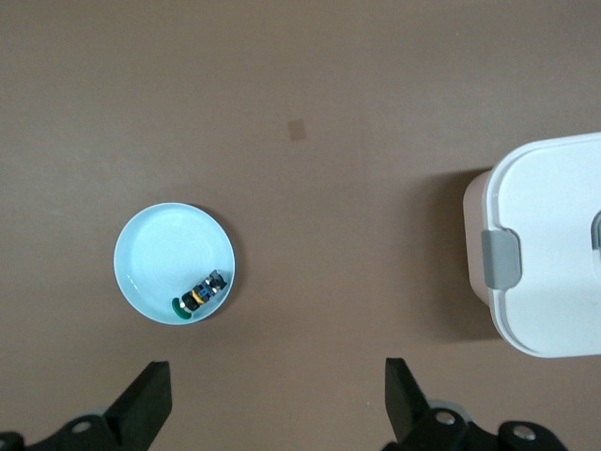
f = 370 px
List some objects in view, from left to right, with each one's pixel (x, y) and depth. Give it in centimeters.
light blue plate: [165, 249]; 55.9 cm
small toy figure: [211, 285]; 53.0 cm
white plastic container: [532, 221]; 37.8 cm

